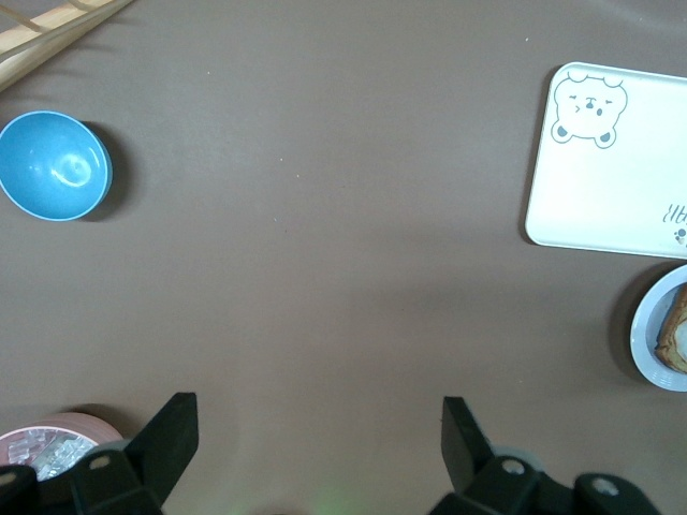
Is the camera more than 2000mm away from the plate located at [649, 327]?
no

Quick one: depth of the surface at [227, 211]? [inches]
23.5in

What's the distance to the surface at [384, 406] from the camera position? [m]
0.675m

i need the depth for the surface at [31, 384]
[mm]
617mm

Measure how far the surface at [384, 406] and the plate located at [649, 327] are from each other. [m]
0.450m

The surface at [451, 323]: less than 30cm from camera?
no

